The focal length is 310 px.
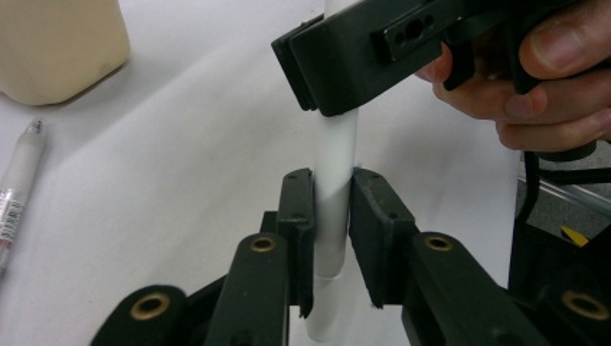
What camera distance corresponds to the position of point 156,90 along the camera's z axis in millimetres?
224

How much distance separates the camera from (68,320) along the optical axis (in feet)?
0.444

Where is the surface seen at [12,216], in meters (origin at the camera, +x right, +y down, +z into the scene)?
(-0.142, 0.021, 0.150)

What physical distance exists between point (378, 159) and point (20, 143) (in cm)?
21.3

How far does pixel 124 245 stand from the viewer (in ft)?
0.517

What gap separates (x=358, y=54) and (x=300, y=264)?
0.049 metres

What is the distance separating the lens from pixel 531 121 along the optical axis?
0.134 m

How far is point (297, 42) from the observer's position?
0.068m

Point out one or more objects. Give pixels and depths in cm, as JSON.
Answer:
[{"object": "thin pen", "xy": [18, 188], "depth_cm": 15.9}, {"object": "white marker", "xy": [336, 173], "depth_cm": 8.7}]

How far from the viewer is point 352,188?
0.091 metres

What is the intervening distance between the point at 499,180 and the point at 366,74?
7.86 inches

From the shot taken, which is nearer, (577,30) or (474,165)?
(577,30)

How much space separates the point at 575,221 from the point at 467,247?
4.221 ft

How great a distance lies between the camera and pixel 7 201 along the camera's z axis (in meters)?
0.152

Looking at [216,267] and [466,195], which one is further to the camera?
[466,195]

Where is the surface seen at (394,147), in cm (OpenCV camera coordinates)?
(6.4, -1.8, 22.6)

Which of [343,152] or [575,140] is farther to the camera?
[575,140]

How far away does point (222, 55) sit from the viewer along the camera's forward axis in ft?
0.845
